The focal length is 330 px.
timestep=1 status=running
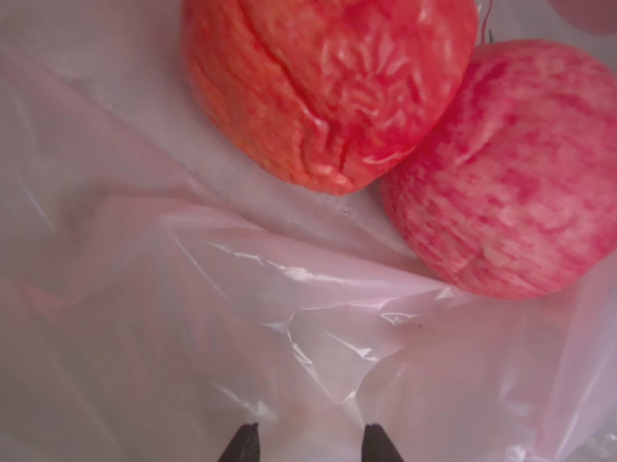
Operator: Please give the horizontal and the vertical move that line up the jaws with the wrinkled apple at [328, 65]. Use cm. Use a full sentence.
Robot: In the wrist camera view, aligning the jaws with the wrinkled apple at [328, 65] takes a move of 0.3 cm right and 8.9 cm up.
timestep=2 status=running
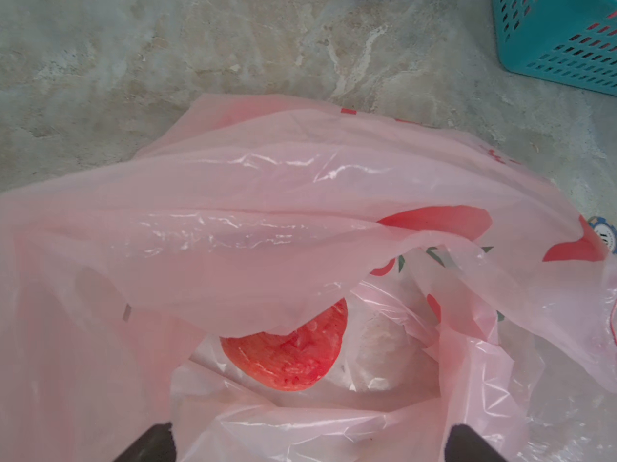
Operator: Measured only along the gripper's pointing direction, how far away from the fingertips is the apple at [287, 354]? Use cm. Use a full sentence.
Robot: Along the tool axis, the apple at [287, 354] sits beyond the tool tip by 6.2 cm.
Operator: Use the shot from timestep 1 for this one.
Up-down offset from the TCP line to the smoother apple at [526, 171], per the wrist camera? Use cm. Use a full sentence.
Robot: In the tool frame, the up-or-down offset from the tool line to the smoother apple at [526, 171] is 6.6 cm up.
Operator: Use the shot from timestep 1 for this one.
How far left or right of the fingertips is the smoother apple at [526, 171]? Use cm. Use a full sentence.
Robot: The left/right gap between the gripper fingers and the smoother apple at [526, 171] measures 5.4 cm right.
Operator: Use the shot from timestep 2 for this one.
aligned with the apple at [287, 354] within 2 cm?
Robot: No
